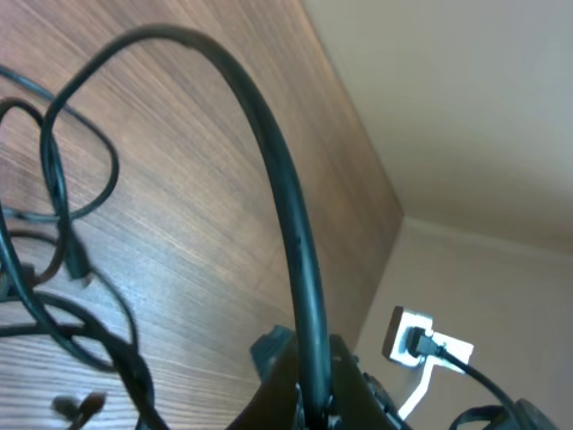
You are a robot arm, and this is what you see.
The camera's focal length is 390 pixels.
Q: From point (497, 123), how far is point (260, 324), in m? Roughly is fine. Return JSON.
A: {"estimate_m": 0.49}
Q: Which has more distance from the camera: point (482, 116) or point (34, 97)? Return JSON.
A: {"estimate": "point (482, 116)"}
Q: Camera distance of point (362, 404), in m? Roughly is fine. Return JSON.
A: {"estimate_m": 0.06}
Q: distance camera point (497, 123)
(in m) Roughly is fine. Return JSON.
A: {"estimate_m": 0.58}
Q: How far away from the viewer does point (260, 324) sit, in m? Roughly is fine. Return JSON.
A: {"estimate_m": 0.62}
